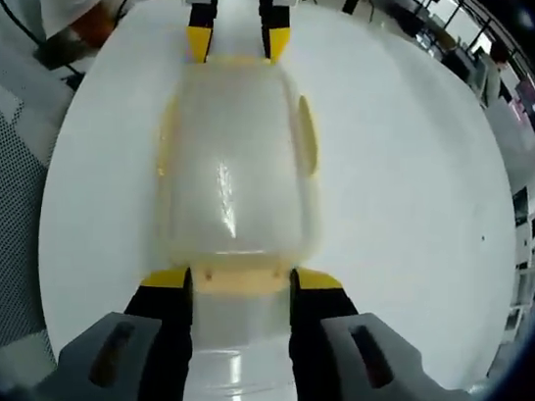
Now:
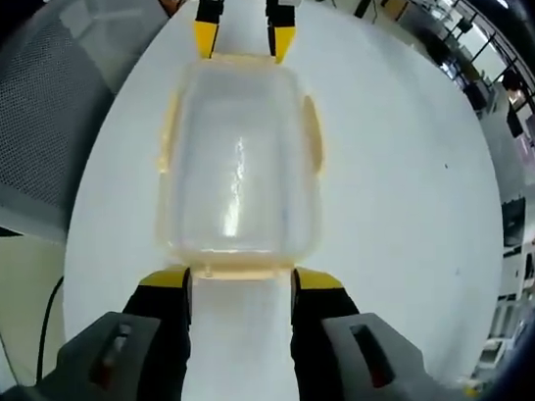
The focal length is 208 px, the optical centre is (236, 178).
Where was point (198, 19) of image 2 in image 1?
moved
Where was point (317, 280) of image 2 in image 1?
on the gripper
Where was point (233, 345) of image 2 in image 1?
out of view
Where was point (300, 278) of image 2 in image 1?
on the gripper
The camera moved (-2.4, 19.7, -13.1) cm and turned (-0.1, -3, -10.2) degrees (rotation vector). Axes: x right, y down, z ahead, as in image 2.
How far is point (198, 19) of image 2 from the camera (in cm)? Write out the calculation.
Same point in image 1: it moved, so can't triangulate
Estimated depth ≈ 14.1 cm
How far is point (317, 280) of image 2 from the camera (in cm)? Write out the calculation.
Same point in image 1: it moves with the camera, so can't triangulate
Estimated depth ≈ 8.6 cm
